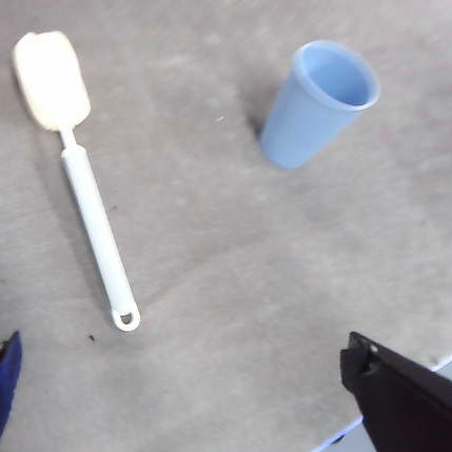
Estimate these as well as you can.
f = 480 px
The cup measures 69 mm across.
